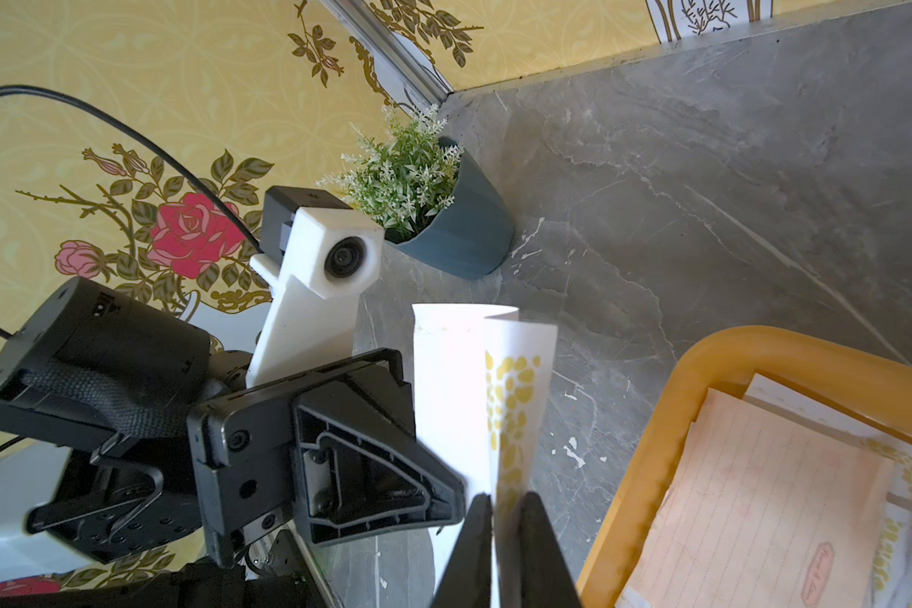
depth check: moving the paper at (758, 549) to the small potted plant at (416, 183), does it go closer to the camera or farther from it?
farther
Tell me: which way should the gripper move sideways to line up with the small potted plant at (416, 183), left or right?
left
Pick the paper at (758, 549) as your reference: is the small potted plant at (416, 183) to the left or to the right in the frame?
left
